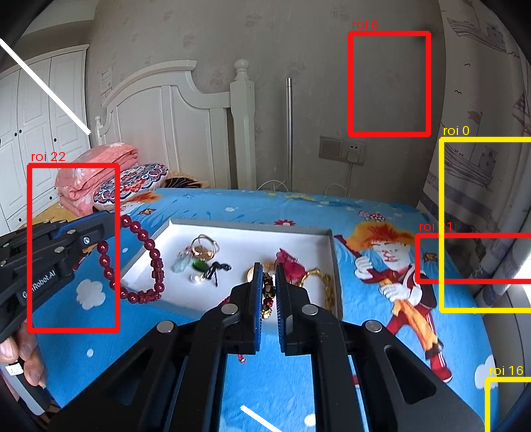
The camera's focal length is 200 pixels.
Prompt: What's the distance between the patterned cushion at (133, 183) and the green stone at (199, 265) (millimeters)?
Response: ~617 mm

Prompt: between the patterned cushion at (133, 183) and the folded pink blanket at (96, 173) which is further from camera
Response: the folded pink blanket

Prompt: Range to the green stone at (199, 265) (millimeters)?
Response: ~287 mm

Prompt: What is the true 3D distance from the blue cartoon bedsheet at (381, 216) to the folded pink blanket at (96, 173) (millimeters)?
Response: ~1307 mm

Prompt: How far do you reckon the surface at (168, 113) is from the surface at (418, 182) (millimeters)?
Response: ~1189 mm

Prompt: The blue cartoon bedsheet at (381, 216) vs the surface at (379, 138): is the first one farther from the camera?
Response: no

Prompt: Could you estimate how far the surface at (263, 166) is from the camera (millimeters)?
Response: ~870 mm

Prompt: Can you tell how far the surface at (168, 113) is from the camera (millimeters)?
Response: ~862 mm

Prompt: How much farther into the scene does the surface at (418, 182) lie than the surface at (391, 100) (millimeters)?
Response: ~91 mm

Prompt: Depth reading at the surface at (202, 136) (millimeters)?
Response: ~855 mm

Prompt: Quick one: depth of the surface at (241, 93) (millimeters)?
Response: ~670 mm

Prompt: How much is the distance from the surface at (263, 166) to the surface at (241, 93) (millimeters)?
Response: ~332 mm

